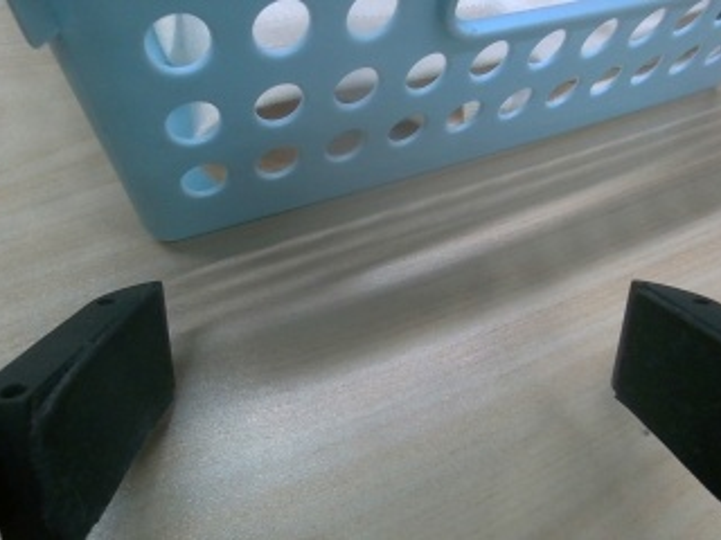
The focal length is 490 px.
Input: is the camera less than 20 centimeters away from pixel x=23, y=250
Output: yes
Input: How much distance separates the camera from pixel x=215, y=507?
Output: approx. 8.9 centimeters
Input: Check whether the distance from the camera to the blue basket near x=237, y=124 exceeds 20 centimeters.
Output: no
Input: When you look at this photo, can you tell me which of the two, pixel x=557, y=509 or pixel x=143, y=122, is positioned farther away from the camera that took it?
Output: pixel x=557, y=509
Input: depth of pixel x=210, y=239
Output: approx. 11.6 centimeters
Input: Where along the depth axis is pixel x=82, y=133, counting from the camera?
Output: approx. 12.5 centimeters
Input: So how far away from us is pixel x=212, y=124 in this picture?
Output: approx. 8.9 centimeters
